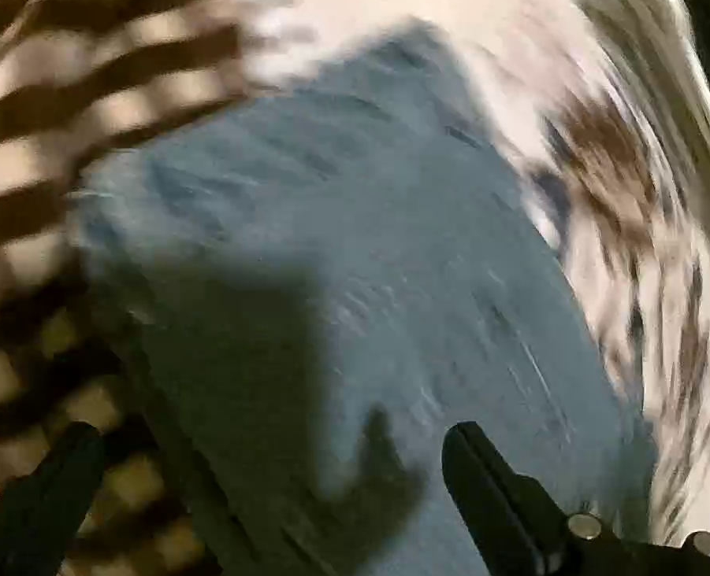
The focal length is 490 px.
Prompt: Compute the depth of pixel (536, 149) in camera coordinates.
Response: About 0.273 m

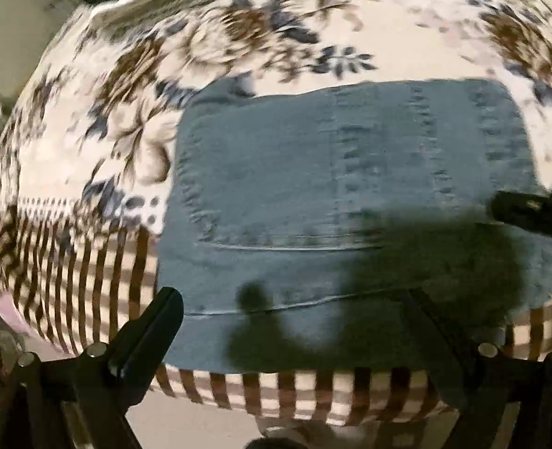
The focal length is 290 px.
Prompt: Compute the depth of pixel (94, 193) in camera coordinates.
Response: About 0.313 m

